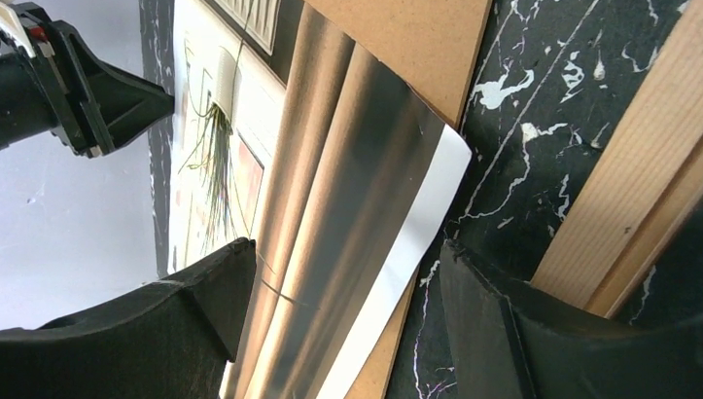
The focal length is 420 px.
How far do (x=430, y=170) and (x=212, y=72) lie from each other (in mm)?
220

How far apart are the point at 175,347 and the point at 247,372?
30.8 cm

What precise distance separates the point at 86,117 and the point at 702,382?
376 millimetres

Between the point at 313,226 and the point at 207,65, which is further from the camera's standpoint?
the point at 207,65

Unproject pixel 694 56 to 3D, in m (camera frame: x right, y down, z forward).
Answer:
(0.067, -0.028, 0.078)

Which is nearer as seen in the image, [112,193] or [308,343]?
[308,343]

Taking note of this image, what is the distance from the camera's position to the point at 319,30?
0.660 feet

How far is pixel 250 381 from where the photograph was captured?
366mm

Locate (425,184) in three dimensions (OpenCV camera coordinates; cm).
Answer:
(2.9, -0.6, 16.3)

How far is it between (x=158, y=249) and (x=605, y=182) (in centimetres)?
58.0

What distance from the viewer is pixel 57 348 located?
5.5 cm

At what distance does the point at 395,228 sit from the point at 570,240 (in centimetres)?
8.5

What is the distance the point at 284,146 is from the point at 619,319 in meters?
0.186

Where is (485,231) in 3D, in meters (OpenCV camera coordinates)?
(0.048, 0.011, 0.149)

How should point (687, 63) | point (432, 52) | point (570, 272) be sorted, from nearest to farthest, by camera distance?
point (687, 63) → point (570, 272) → point (432, 52)

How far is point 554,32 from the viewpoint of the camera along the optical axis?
11.8 centimetres

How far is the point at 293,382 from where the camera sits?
0.295m

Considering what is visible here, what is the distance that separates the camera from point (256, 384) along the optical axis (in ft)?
1.168

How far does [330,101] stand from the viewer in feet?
0.671

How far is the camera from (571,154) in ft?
0.395

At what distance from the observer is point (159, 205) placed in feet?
1.747

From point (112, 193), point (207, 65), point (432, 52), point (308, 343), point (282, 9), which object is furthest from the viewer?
point (112, 193)

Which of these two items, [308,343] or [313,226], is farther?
[308,343]
